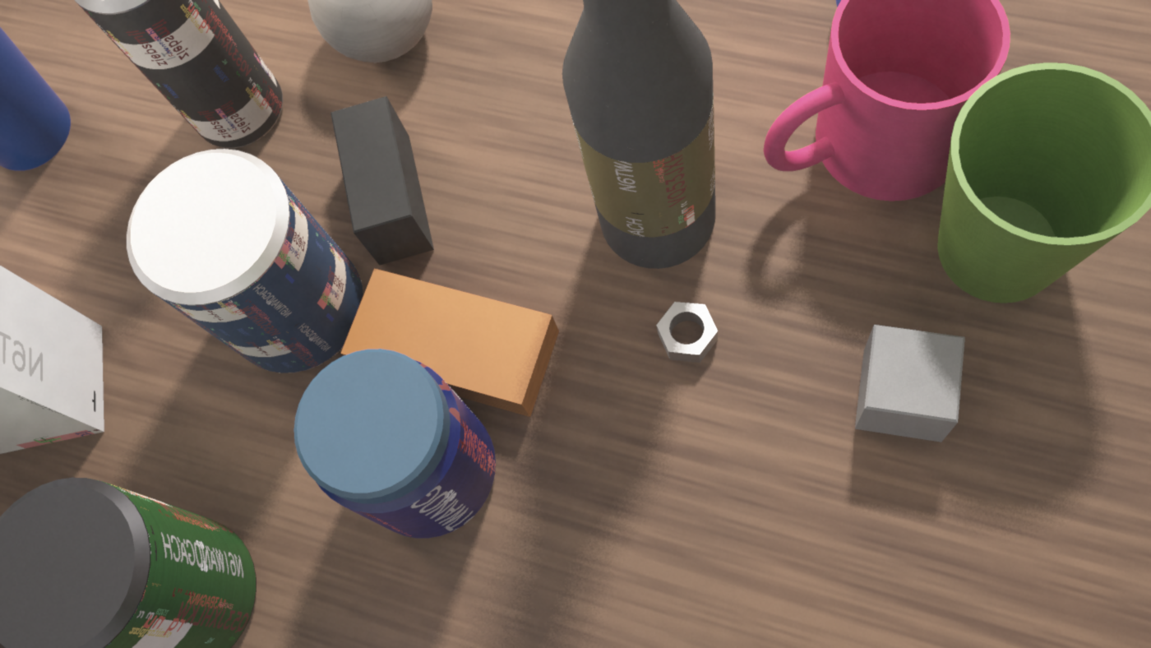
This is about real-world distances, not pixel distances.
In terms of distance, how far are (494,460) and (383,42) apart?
0.230 metres

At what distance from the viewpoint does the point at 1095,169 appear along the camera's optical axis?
473 mm

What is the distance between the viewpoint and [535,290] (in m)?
0.550

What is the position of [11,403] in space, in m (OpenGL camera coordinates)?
(-0.262, -0.037, -0.496)

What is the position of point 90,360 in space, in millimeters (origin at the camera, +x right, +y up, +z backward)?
(-252, -19, -556)

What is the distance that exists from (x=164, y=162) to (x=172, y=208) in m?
0.157

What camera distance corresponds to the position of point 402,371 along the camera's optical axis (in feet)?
1.437

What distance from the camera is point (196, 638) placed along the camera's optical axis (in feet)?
1.539

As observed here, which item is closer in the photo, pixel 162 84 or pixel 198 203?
pixel 198 203

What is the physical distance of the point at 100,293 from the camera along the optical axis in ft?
1.913

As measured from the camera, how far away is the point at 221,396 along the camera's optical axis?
0.554 metres

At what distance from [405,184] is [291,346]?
0.319 ft

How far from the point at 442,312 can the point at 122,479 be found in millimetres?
187

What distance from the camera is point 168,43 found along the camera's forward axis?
1.664ft

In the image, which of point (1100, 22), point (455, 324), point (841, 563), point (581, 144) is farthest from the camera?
point (1100, 22)

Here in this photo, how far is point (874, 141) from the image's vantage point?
49.2 centimetres

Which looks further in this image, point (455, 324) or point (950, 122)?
point (455, 324)
